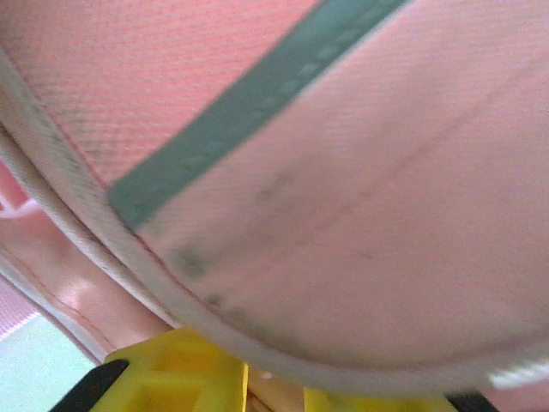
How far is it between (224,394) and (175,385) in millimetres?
10

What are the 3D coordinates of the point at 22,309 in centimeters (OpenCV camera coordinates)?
(-11.0, 4.6, 14.7)

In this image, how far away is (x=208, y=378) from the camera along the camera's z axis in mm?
60

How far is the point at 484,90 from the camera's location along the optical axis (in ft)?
0.236

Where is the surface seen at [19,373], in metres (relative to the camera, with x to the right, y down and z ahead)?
(-0.113, 0.076, 0.149)

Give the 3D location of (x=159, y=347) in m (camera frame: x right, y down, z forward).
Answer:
(-0.024, 0.030, 0.070)

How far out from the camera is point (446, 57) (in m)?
0.072

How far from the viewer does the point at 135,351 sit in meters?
0.068

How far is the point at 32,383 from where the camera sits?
14.9cm

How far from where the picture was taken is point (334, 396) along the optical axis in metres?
0.055

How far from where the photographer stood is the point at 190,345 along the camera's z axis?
72 mm

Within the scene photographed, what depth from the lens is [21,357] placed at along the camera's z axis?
0.149 meters

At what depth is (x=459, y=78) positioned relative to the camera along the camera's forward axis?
0.238 ft
